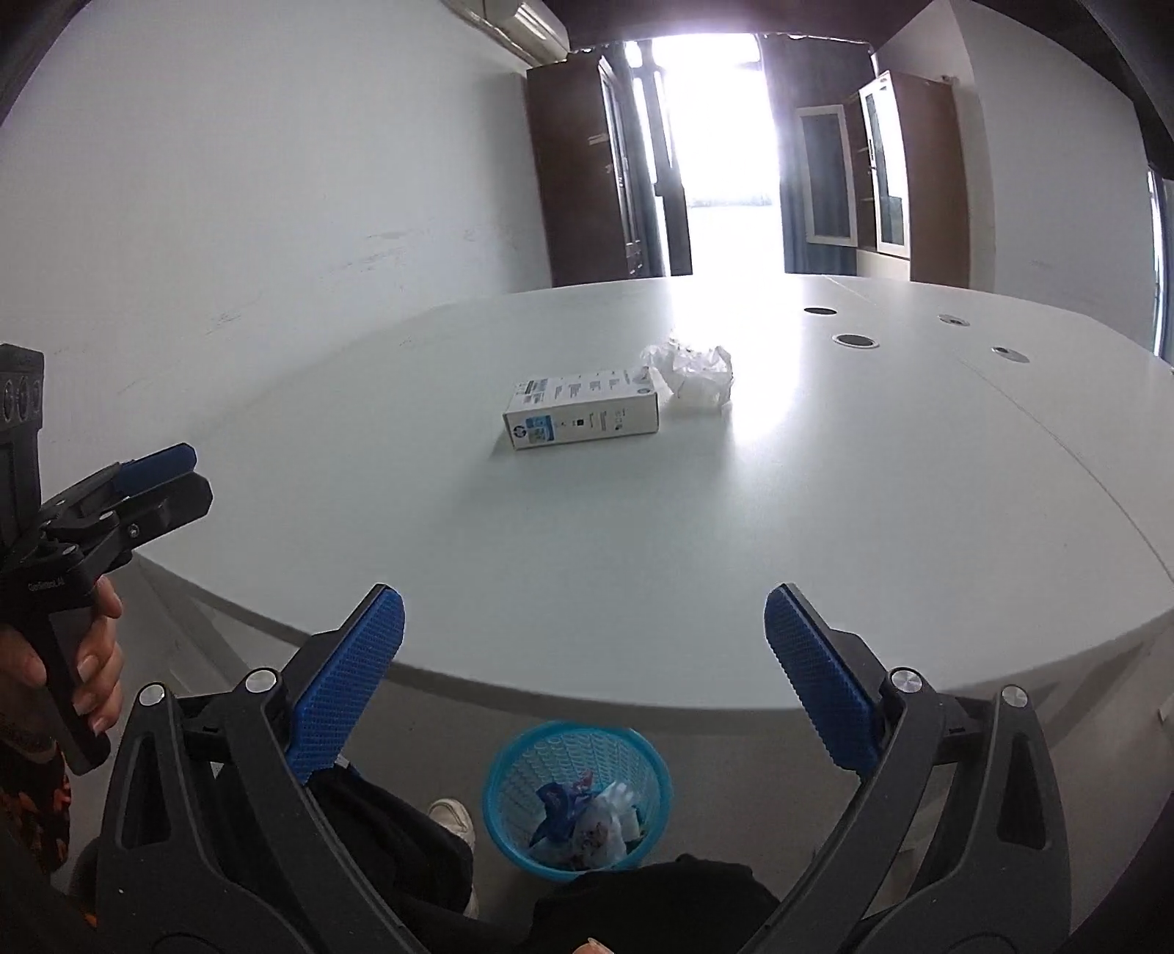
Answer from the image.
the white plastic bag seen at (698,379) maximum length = 0.07 m
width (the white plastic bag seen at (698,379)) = 0.05 m
